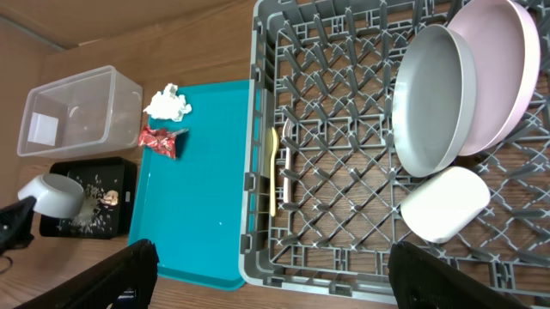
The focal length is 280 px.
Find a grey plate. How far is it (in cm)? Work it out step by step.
Position in the image: (434, 94)
Edges: (422, 176), (445, 29)
Size in the image = sqrt((445 - 422)**2 + (176 - 29)**2) = 149 px
True size ~ 17.1 cm
Distance = focal length * true size / size in the image = 280 * 17.1 / 149 = 32.1 cm
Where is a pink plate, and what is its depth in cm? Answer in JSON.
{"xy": [493, 24], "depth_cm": 31.0}
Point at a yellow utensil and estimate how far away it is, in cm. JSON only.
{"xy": [273, 131], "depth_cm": 50.7}
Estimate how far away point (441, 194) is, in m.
0.337
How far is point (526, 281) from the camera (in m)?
0.359
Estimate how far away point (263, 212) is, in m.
0.475
